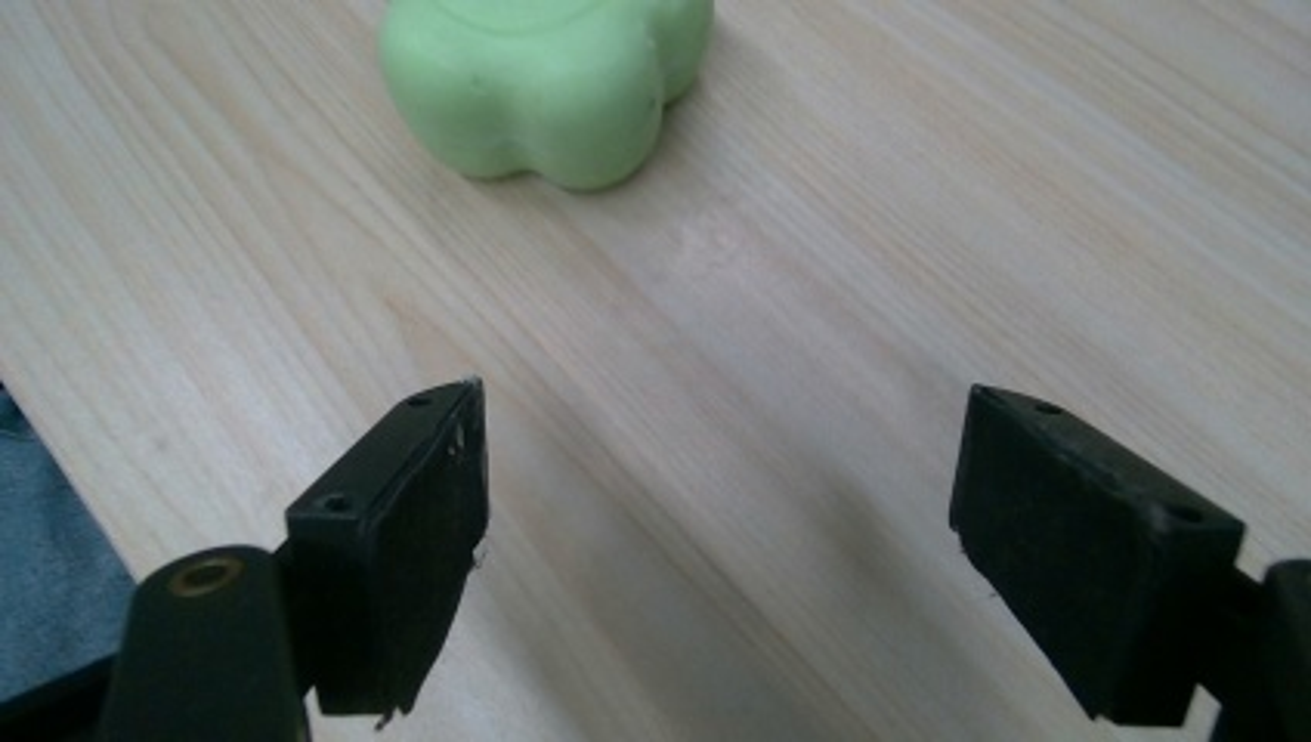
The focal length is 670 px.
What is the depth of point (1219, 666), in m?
0.061
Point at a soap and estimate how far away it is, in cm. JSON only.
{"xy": [545, 75], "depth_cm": 11.3}
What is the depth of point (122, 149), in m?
0.151
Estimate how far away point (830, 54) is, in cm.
15.2
